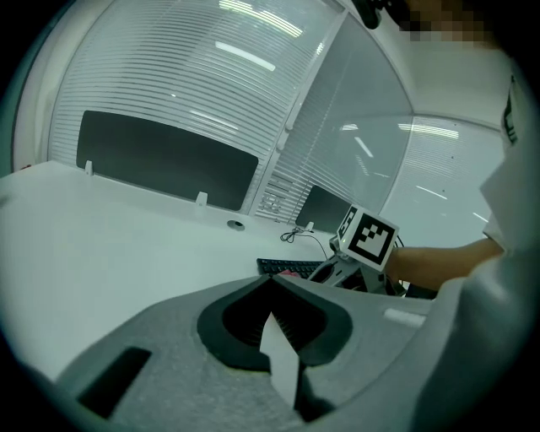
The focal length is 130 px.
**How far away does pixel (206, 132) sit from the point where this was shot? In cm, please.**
40.2 cm

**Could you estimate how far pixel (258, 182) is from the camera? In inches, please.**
21.7 in

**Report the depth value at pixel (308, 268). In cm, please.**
34.1 cm

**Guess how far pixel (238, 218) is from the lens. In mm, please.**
513 mm

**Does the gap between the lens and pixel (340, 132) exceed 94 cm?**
nope

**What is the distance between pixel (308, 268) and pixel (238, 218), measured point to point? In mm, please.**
327 mm

